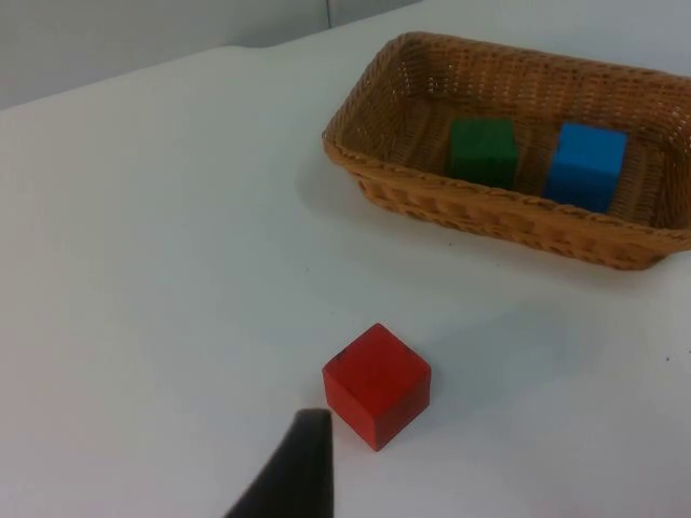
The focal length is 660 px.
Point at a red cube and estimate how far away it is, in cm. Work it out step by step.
Pixel: (377, 384)
Edges: (341, 417), (414, 352)
Size in pixels = √((414 - 341)² + (417 - 352)²) = 98 px
Actual size ≈ 6.4 cm
Distance = focal length × actual size / size in pixels = 660 × 6.4 / 98 = 43.1 cm
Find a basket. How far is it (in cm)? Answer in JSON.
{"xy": [486, 212], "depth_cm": 49.9}
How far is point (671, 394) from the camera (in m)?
0.438
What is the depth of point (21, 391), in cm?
46.7
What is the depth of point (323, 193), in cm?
58.2
